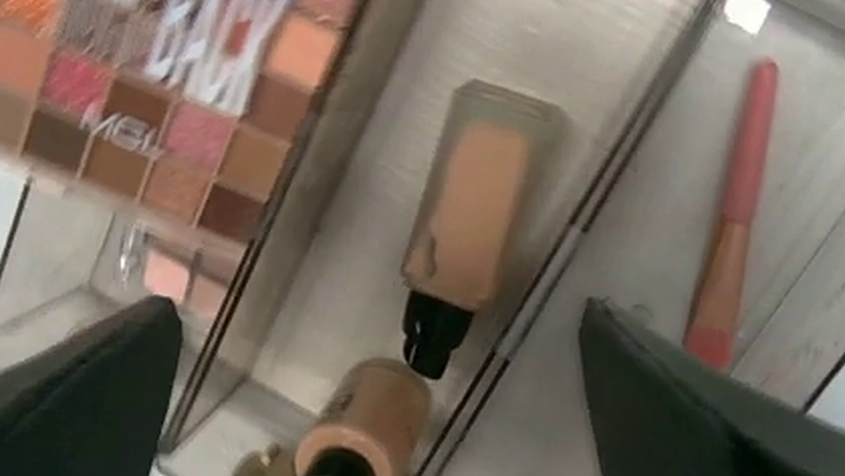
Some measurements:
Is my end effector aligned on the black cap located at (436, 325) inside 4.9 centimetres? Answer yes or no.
No.
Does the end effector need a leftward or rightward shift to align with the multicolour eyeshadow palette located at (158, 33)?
Left.
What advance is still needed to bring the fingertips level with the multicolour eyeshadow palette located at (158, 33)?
10.7 centimetres.
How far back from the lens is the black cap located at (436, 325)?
27.2 centimetres.
